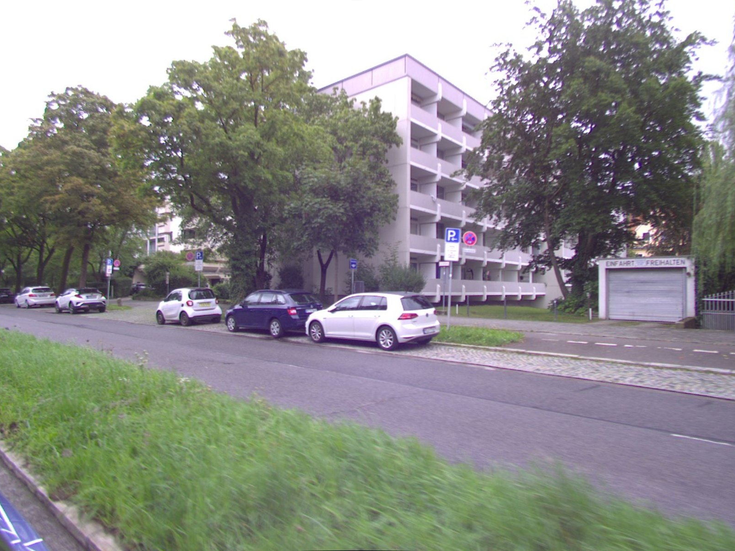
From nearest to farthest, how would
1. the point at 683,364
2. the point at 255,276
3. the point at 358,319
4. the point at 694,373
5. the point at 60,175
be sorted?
the point at 694,373, the point at 683,364, the point at 358,319, the point at 255,276, the point at 60,175

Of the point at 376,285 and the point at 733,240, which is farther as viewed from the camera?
the point at 376,285

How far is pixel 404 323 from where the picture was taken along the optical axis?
1128cm

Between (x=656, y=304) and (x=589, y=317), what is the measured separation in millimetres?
2677

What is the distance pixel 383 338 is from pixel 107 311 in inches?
943

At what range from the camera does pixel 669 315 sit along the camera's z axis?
63.2 feet

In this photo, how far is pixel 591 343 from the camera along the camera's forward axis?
12235 millimetres

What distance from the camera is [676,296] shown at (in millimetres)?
19140

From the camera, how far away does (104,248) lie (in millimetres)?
44916

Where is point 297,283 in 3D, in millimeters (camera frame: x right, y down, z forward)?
(-4895, 544, 32065)

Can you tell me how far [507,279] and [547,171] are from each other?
59.9ft

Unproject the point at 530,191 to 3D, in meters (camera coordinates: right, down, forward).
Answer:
(8.50, -4.25, 23.98)

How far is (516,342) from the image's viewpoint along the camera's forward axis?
12.6 meters

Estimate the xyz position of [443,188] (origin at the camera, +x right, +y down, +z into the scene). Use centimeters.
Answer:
(556, -619, 3380)

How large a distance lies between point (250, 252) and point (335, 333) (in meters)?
9.88

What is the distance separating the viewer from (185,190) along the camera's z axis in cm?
1875

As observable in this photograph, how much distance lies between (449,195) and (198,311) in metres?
21.1

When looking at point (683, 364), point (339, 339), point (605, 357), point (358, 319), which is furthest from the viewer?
point (339, 339)

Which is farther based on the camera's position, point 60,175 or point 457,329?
point 60,175

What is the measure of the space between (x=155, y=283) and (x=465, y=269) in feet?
92.2

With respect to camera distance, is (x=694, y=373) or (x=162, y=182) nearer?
(x=694, y=373)

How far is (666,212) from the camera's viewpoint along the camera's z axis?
22.4 meters

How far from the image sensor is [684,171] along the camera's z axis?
68.2ft
